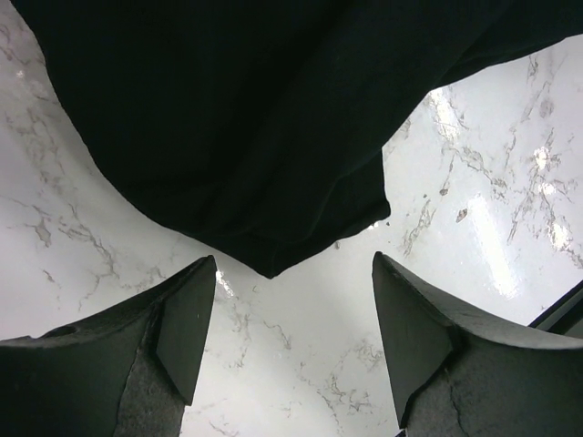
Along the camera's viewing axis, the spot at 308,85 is 6.5 in out.
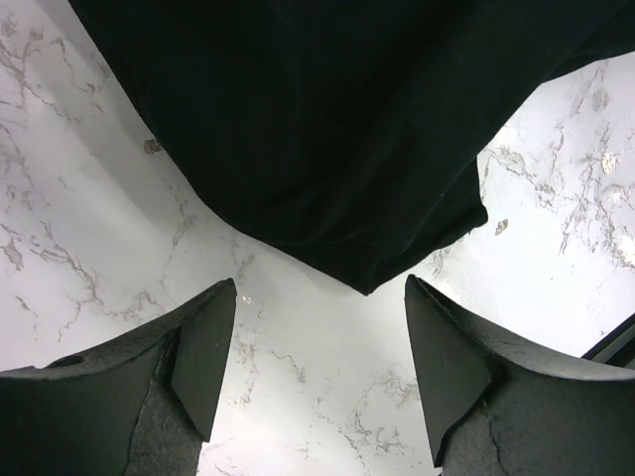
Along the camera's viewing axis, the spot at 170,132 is 6.2 in out.
